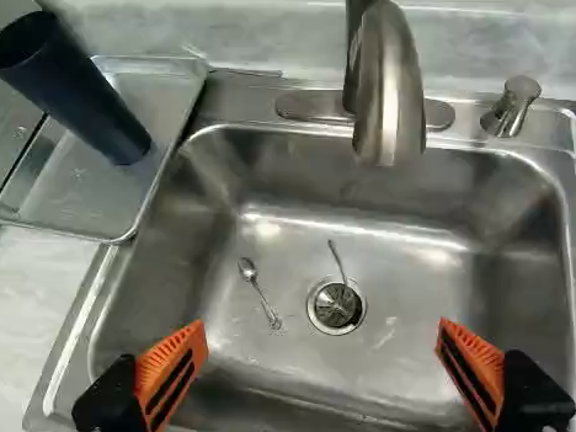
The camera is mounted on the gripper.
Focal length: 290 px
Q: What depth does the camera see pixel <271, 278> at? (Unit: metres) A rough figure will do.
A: 0.57 m
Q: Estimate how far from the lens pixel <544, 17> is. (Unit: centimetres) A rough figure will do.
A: 36 cm
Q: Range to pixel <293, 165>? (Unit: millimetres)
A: 517 mm
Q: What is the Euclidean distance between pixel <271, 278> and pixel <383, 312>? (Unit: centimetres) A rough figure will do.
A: 22 cm
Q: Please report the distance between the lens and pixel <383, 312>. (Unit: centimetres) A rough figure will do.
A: 51 cm
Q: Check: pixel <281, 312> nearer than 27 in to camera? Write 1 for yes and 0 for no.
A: 1
